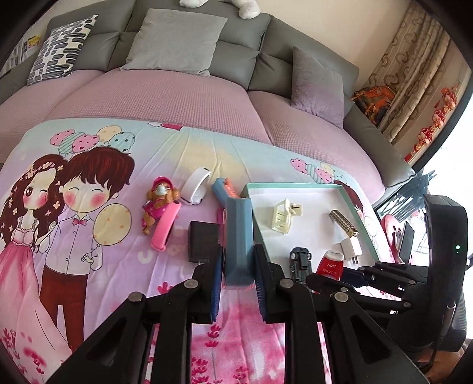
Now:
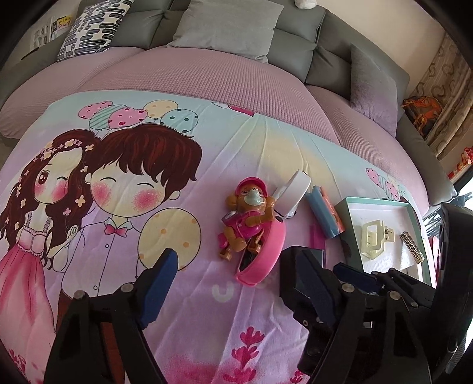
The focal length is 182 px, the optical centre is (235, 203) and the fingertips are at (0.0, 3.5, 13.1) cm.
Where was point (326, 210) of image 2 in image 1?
[225, 194]
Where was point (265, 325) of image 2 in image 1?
[175, 281]
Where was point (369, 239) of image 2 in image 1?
[281, 216]
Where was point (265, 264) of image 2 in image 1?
[160, 233]
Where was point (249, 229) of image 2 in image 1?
[156, 210]
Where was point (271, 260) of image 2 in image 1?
[165, 230]
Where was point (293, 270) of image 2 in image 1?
[191, 239]
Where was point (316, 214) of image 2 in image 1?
[218, 198]
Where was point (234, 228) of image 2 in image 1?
[148, 211]
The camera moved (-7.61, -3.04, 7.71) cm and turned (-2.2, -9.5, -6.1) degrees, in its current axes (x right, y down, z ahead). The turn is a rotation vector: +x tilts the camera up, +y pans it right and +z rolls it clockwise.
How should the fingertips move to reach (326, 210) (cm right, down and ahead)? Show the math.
In image 1: (225, 194)
Lens distortion: too large to triangulate
Estimated depth ≈ 20.0 cm
Right of the camera ≈ 11.0 cm
Down from the camera ≈ 0.8 cm
Offset = (right, down, depth) - fingertips = (11.0, 0.8, 20.0) - (0.0, 3.5, 13.1) = (11.0, -2.7, 6.9) cm
Between the fingers? no
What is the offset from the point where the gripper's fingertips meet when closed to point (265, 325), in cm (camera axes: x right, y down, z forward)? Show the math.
In image 1: (175, 281)
Lens distortion: too large to triangulate
Estimated depth ≈ 14.1 cm
Right of the camera ≈ 2.8 cm
Down from the camera ≈ 11.5 cm
Offset = (right, down, depth) - fingertips = (2.8, 11.5, 14.1) - (0.0, 3.5, 13.1) = (2.8, 8.0, 1.0) cm
Between the fingers? no
